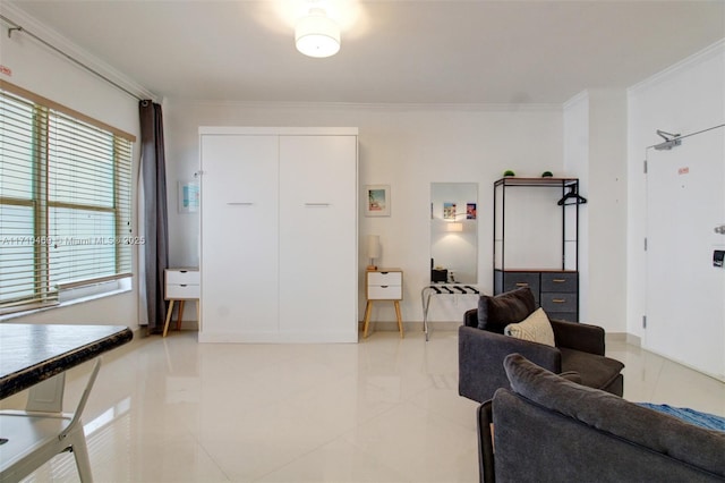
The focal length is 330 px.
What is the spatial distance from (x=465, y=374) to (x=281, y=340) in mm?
2179

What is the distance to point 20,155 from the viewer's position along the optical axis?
2463mm

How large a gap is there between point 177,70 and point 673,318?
17.5 feet

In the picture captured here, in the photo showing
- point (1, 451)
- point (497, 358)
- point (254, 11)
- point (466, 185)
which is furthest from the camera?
point (466, 185)

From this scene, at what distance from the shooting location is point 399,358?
10.6ft

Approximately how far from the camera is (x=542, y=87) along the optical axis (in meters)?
3.62

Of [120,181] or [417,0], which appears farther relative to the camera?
[120,181]

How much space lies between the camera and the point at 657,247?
10.9ft

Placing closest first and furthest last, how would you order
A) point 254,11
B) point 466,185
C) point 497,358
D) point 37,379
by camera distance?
point 37,379 → point 497,358 → point 254,11 → point 466,185

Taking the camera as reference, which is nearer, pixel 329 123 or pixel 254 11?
pixel 254 11

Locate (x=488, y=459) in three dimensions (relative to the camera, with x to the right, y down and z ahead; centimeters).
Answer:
(41, 70, 107)

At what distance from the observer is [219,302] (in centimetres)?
362

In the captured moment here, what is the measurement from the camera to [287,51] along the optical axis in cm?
289

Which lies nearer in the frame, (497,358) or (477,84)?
(497,358)

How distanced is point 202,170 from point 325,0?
2171 millimetres

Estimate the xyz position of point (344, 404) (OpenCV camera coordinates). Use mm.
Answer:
(-123, 1143, 2342)

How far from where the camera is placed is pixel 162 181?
3.76 m

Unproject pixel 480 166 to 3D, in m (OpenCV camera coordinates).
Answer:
(1.47, -0.94, 4.15)

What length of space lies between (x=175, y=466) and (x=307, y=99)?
11.8ft

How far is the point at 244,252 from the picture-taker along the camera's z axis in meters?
3.63

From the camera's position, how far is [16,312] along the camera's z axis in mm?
2426

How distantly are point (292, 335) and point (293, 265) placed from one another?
29.8 inches

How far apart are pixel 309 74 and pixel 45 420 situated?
3.18m
